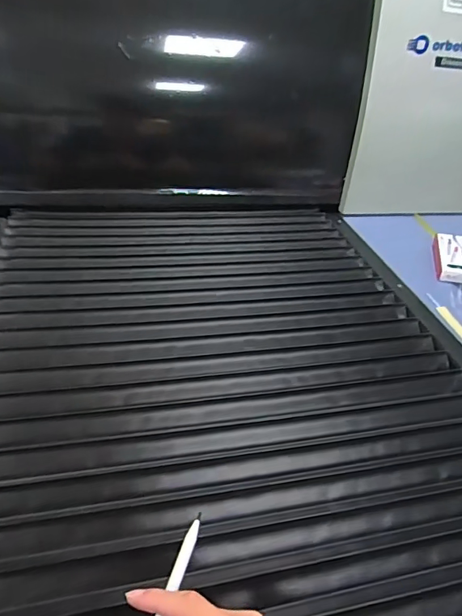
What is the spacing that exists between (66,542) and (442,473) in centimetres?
44.1

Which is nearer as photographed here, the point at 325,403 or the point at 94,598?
the point at 94,598

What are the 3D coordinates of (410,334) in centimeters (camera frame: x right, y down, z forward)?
(29.3, 4.5, 72.7)

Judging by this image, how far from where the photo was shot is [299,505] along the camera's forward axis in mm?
478

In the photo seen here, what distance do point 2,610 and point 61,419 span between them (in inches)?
8.46

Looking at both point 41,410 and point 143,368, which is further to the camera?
point 143,368

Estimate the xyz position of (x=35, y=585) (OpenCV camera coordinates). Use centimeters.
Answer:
(-18.0, 25.6, 40.1)

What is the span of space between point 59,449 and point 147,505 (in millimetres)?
130

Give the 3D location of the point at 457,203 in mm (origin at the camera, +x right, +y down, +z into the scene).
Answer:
(604, -275, 1198)

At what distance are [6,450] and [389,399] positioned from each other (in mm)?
501

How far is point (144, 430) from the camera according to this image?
0.548 meters

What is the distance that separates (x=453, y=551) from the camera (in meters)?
0.466

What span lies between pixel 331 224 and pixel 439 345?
1.373 feet

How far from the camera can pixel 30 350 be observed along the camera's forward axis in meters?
0.642

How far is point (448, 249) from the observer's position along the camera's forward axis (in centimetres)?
92.1

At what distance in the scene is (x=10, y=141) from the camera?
1.894 metres

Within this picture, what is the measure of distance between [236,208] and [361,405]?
0.548 m

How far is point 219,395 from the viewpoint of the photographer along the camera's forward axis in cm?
59.9

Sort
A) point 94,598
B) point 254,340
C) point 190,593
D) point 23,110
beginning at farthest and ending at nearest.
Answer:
point 23,110
point 254,340
point 94,598
point 190,593

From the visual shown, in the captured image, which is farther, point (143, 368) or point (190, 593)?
point (143, 368)

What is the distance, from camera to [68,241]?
2.932 ft

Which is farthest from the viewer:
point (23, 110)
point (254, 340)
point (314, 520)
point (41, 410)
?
point (23, 110)

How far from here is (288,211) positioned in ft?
3.529
